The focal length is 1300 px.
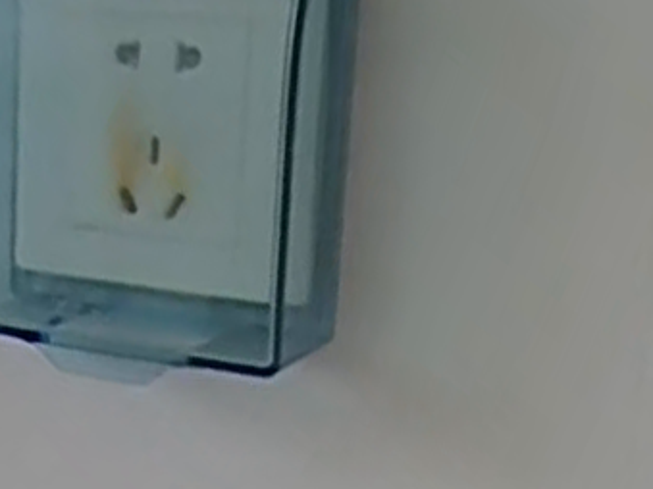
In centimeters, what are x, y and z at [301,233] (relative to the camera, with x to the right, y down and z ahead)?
(-0.6, -0.3, 33.4)

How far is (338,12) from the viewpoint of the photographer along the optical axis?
0.328m

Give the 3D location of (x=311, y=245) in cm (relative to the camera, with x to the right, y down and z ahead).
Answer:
(-0.4, 0.0, 33.6)

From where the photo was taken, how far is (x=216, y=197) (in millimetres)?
343

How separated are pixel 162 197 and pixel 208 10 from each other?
0.050 m

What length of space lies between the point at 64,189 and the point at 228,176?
57 mm

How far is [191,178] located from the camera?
34.1 centimetres

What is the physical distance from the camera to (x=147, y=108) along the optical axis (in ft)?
1.112

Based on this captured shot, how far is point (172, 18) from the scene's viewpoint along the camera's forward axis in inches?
13.30

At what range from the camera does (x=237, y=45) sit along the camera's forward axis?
0.332 meters

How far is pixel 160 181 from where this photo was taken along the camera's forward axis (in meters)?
0.342

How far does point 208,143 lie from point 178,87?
0.054 ft

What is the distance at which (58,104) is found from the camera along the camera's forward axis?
0.357m

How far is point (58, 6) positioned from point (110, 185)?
51mm

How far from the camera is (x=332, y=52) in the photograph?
33.1cm

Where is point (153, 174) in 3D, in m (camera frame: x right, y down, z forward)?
(-0.046, -0.019, 0.342)

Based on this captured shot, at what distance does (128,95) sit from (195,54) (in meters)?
0.021

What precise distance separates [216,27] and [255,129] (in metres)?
0.028
